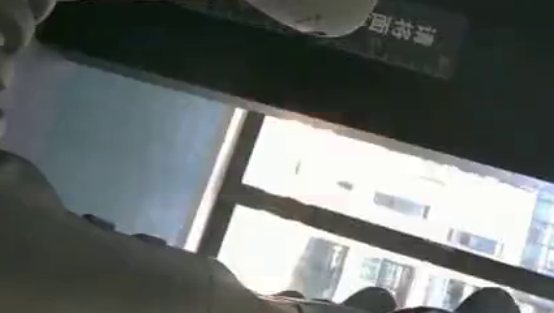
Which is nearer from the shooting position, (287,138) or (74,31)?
(74,31)

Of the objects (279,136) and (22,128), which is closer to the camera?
(22,128)

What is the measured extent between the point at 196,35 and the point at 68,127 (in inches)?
6.67

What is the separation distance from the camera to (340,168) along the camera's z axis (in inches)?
104.75

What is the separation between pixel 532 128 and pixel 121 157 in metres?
0.42

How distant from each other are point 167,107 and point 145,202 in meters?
0.12

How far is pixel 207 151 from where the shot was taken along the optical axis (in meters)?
0.83

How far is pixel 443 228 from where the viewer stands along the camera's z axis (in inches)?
97.65

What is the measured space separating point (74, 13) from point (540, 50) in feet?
1.10

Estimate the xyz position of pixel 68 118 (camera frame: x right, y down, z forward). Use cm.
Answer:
(-17.2, -3.3, 51.6)

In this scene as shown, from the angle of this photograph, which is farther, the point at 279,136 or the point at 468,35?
the point at 279,136

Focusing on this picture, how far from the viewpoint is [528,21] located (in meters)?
0.36

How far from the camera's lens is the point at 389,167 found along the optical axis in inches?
102.71

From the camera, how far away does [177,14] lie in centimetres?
42.3

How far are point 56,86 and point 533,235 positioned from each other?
233.7 centimetres

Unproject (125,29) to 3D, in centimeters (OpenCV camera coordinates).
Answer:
(-10.6, -9.2, 43.3)

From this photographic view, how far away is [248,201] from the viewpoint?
2682 millimetres

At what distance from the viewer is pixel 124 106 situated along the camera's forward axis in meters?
0.60

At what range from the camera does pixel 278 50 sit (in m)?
0.40

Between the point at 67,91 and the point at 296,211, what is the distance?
2164 millimetres

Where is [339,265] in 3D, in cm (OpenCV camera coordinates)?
(29.0, 49.2, 254.9)
